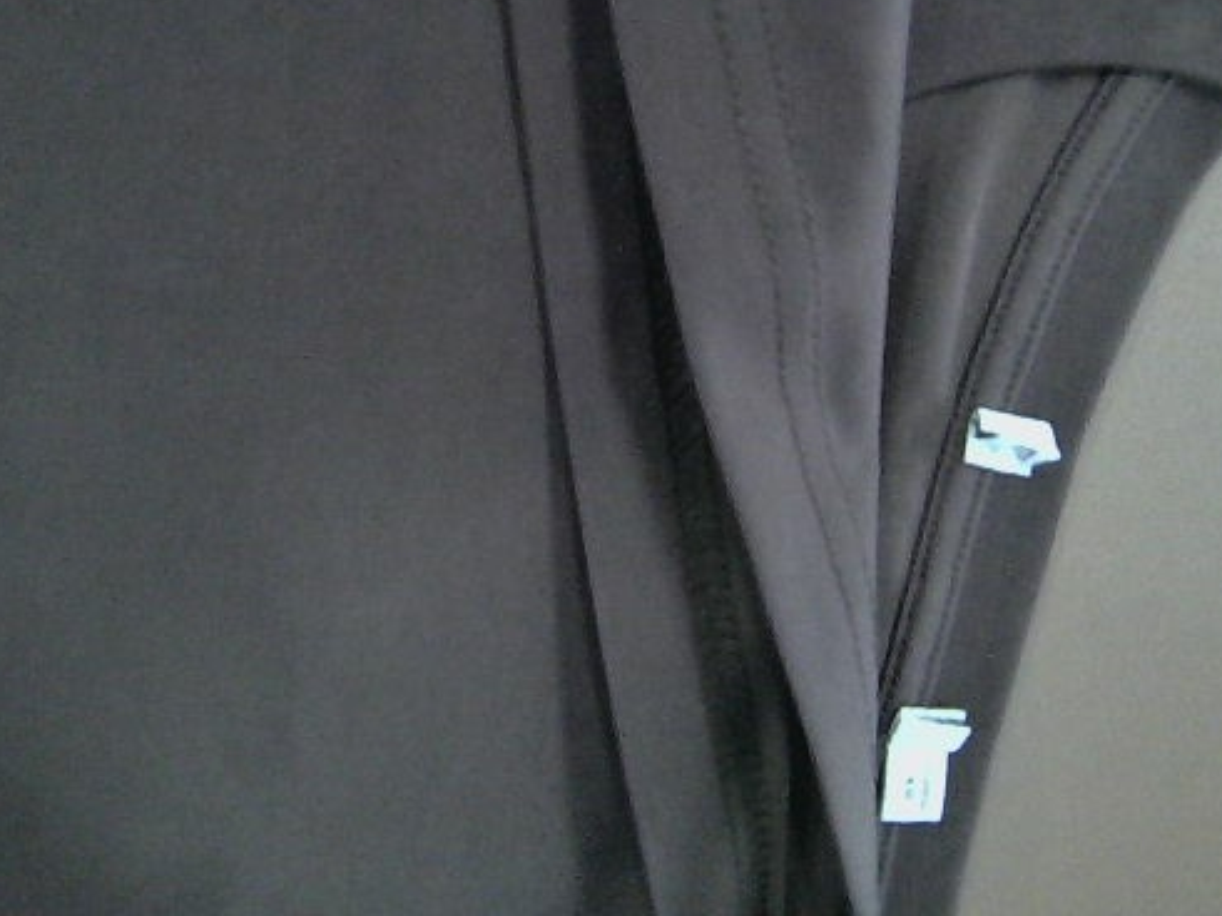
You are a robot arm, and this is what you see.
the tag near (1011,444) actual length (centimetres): 1.5
